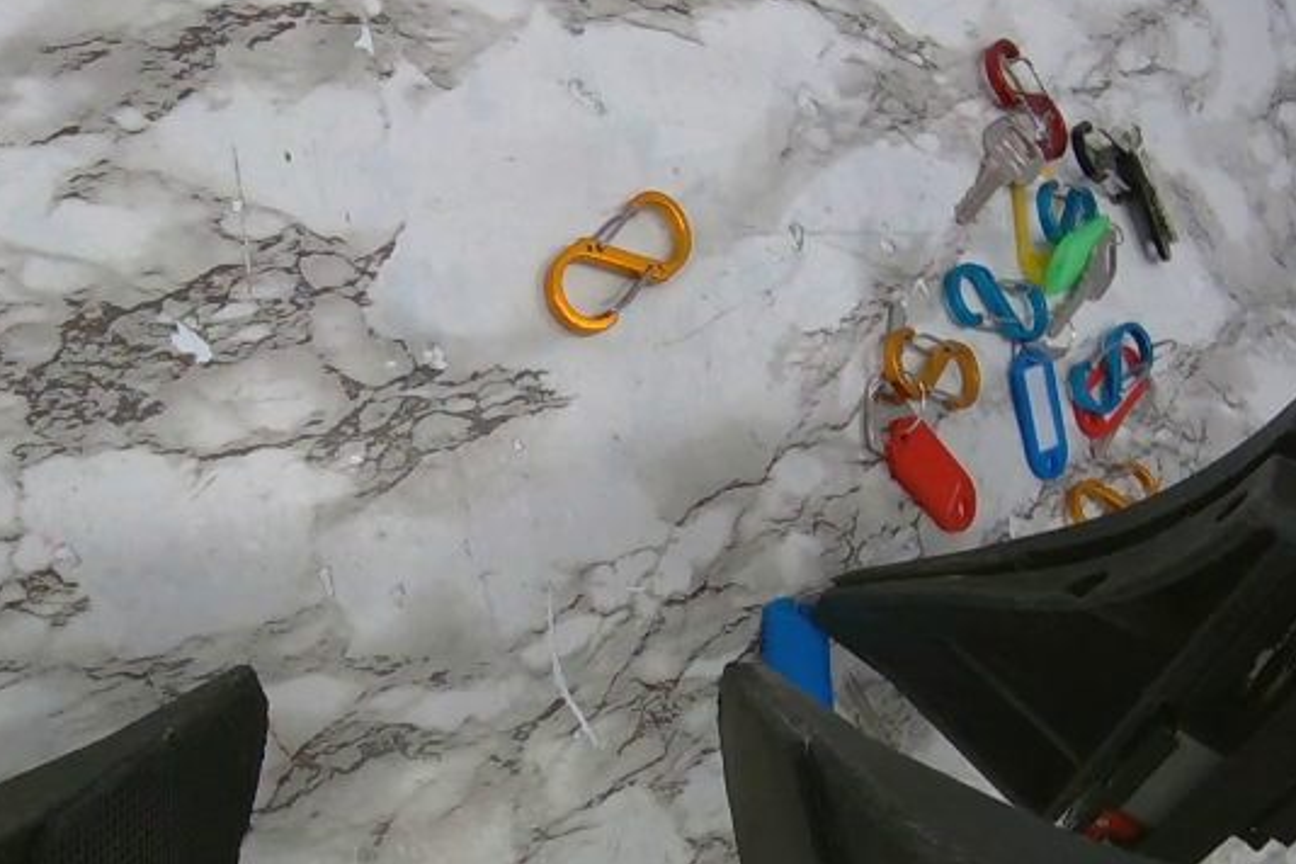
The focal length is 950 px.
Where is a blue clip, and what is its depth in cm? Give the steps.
Location: (1032, 379)
Edges: (1027, 348), (1051, 477)
Size in the image = √((1051 - 1027)² + (477 - 348)²) = 131 px
Real size ≈ 4.8 cm
Distance = focal length × real size / size in the image = 950 × 4.8 / 131 = 34.8 cm
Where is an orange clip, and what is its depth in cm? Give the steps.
Location: (590, 251)
Edges: (595, 234), (639, 289)
Size in the image = √((639 - 595)² + (289 - 234)²) = 70 px
Real size ≈ 1.9 cm
Distance = focal length × real size / size in the image = 950 × 1.9 / 70 = 25.8 cm
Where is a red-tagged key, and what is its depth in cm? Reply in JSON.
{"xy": [925, 469], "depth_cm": 30.6}
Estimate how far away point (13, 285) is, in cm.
18.1
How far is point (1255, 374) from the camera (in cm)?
43.6
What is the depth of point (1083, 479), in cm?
35.8
